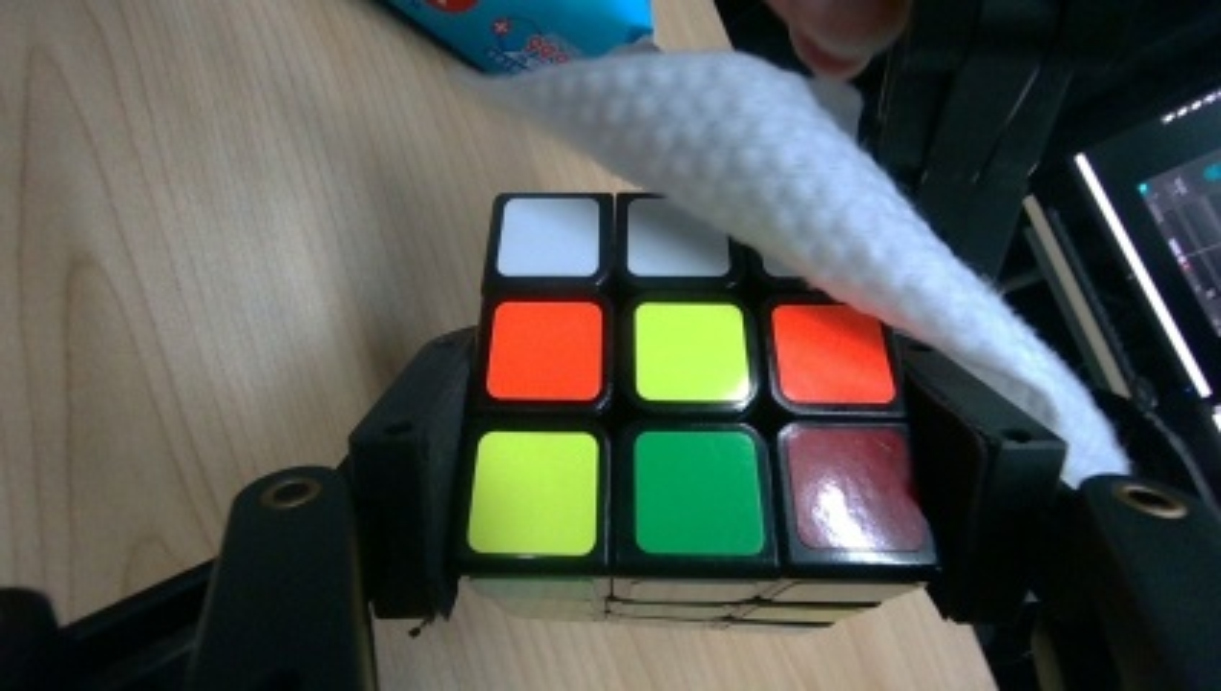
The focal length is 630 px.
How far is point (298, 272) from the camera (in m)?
0.16
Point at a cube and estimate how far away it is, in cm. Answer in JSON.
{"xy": [692, 390], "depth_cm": 8.6}
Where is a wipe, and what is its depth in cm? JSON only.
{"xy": [804, 174], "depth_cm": 9.2}
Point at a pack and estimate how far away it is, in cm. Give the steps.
Location: (534, 30)
Endpoints: (430, 37), (649, 37)
Span in pixels = 649 - 430 = 219 px
Physical span ~ 8.4 cm
Depth = focal length * physical span / span in pixels = 630 * 8.4 / 219 = 24.2 cm
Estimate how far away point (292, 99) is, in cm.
18.0
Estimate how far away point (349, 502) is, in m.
0.07
